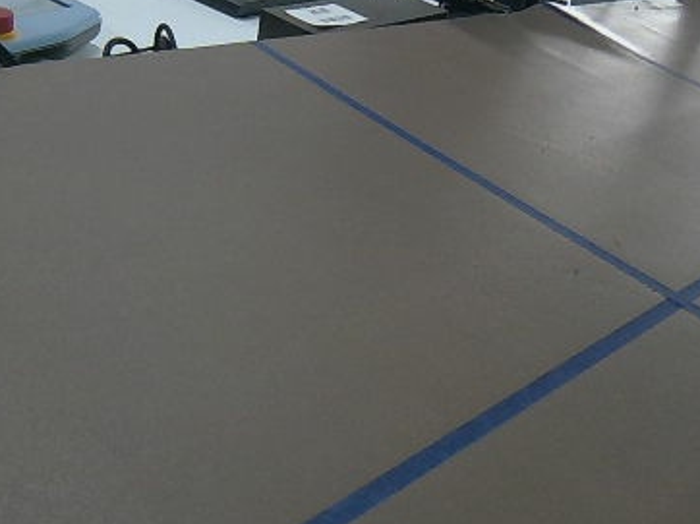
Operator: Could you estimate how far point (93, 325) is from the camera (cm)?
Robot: Depth: 40 centimetres.
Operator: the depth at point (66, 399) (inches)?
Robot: It's 14 inches away.
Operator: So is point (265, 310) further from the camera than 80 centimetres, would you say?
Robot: no
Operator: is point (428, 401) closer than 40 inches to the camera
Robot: yes
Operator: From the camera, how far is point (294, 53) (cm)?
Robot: Around 72 centimetres.
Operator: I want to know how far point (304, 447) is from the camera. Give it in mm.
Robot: It's roughly 358 millimetres from the lens.
